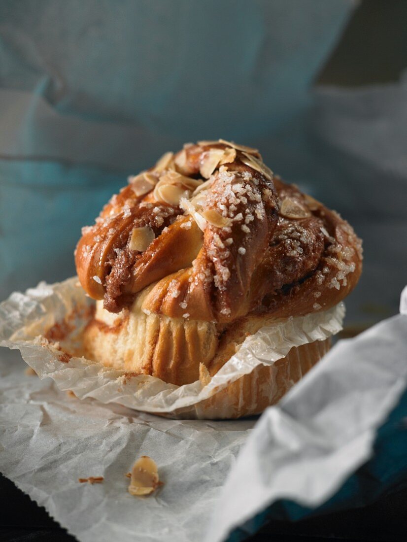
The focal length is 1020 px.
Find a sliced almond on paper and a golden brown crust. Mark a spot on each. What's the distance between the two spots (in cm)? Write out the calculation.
Sliced almond on paper: pixel (144, 477), depth ≈ 31.0 cm
Golden brown crust: pixel (231, 245), depth ≈ 33.0 cm
Difference across the image ≈ 7.6 cm
Depth difference = 33.0 - 31.0 = 2.0 cm
Straight-line distance = √(difference across the image² + depth difference²) = √(7.6² + 2.0²) = 7.9 cm
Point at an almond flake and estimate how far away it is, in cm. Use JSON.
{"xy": [180, 180], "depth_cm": 36.3}
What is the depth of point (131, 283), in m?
0.345
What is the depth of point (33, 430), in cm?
34.2
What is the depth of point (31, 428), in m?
0.344
